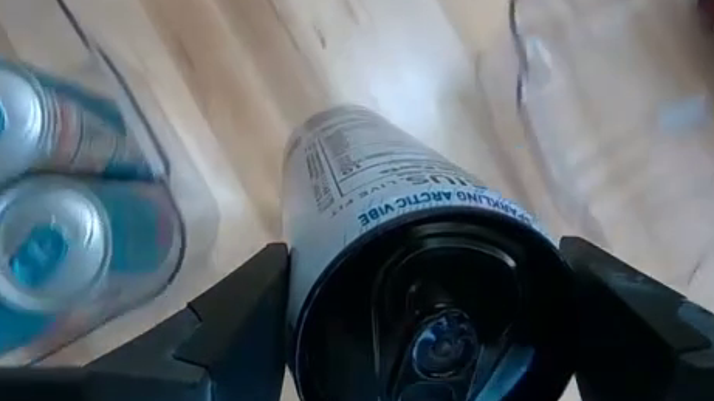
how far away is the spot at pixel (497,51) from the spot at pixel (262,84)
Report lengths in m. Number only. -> 0.160
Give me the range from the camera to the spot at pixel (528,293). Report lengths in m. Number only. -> 0.090
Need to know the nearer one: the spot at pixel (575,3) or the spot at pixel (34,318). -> spot at pixel (34,318)
